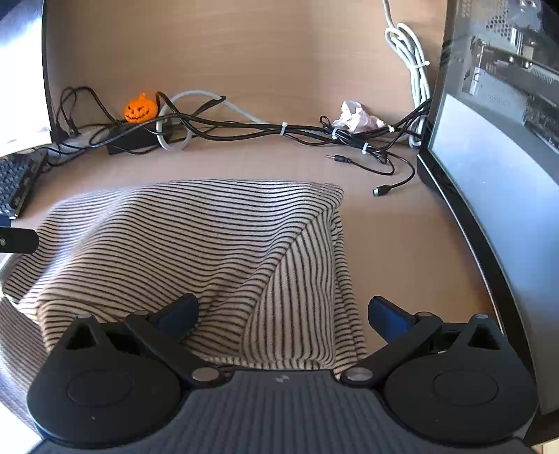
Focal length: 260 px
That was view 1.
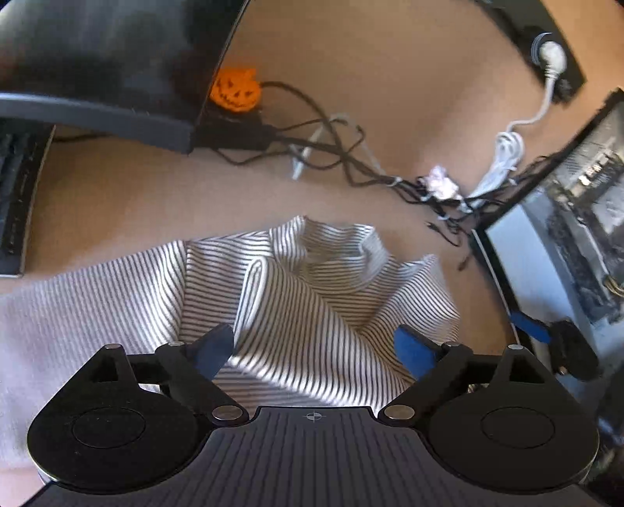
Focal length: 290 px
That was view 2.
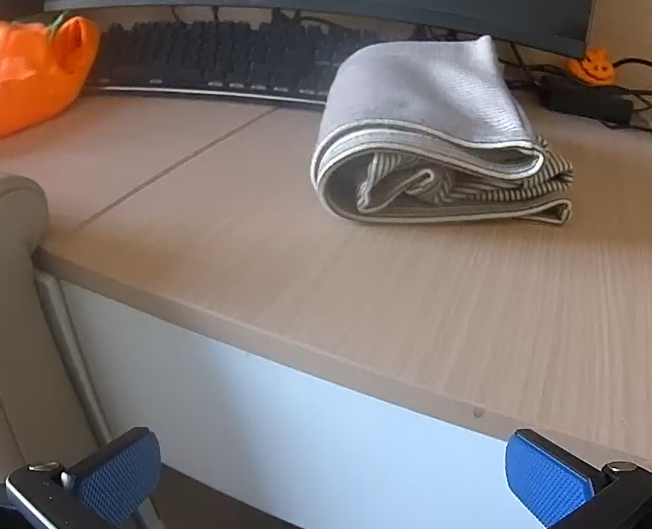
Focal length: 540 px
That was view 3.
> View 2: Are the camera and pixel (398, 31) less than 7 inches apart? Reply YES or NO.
NO
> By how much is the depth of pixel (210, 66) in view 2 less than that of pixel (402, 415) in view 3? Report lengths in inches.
5.1
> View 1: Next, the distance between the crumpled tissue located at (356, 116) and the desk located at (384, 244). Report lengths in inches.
7.8
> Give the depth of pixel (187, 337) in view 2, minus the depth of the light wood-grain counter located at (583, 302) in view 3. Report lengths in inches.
-4.3
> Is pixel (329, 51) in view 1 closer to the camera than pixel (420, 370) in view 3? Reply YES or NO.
NO
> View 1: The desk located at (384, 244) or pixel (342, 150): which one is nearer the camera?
desk located at (384, 244)
